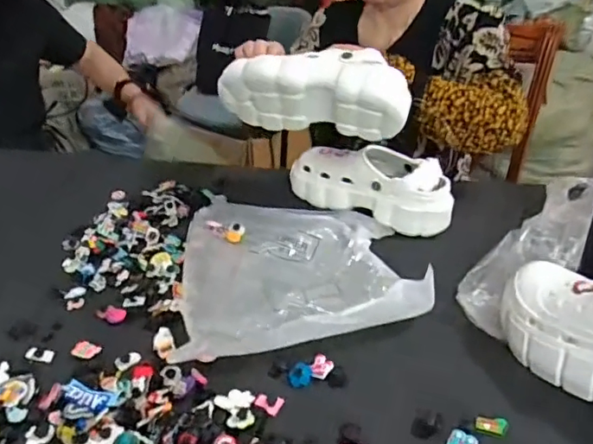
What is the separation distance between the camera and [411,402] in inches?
21.30

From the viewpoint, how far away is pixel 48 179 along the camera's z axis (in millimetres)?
1031

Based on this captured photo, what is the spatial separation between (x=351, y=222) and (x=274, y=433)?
0.375 meters

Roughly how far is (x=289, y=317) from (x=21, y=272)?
18.06 inches

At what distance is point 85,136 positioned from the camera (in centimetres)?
269.9

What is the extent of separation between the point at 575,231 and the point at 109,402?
608 mm

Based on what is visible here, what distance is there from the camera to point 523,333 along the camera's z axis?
564mm

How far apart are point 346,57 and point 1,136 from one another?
957 mm

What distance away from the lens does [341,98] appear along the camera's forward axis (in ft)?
2.385

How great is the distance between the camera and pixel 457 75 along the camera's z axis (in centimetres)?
89.7

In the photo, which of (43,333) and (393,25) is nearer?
(43,333)

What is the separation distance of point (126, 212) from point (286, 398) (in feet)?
1.485

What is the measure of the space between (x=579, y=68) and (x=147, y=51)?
195.6 centimetres

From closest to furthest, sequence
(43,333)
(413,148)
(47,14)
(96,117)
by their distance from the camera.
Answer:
(43,333) < (413,148) < (47,14) < (96,117)

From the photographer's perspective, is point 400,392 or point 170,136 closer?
point 400,392

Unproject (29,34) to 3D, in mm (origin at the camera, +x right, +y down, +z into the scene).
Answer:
(-627, -440, 1280)

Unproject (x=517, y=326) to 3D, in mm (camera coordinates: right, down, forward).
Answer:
(230, 110, 568)

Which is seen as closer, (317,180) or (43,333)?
(43,333)

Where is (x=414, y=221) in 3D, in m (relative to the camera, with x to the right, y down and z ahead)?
(0.171, -0.001, 0.791)

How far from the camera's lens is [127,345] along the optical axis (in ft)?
2.069

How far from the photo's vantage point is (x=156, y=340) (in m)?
0.631

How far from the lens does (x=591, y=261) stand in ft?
2.167

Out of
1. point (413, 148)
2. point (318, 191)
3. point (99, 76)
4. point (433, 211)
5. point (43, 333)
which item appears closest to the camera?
point (43, 333)
